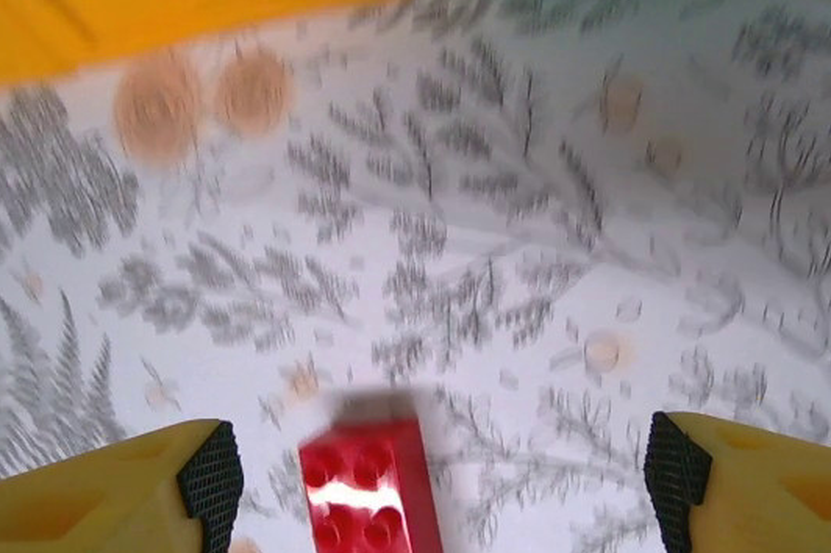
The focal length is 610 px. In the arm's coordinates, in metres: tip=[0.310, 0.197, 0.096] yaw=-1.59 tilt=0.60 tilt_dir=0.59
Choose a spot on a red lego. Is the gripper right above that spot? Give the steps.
Red lego: at (366, 481)
Spot straight below the gripper: (547, 348)
Offset right in the picture: about -0.048 m
Offset up in the picture: about -0.036 m
Picture right, in the arm's axes = (cos(yaw), sin(yaw)) = (cos(-1.59), sin(-1.59)) = (-0.019, -1.000)
Picture up, in the arm's axes = (-sin(yaw), cos(yaw)) = (1.000, -0.019)
Move = offset right * picture right + offset up * picture up = -0.048 * (-0.019, -1.000) + (-0.036) * (1.000, -0.019) = (-0.035, 0.049) m
Target = tip + move = (0.310, 0.197) + (-0.035, 0.049) = (0.275, 0.246) m
Length of the move = sqrt((-0.035)^2 + 0.049^2) = 0.060 m
Lined up (within 0.02 m)? 0.060 >= 0.02, so no
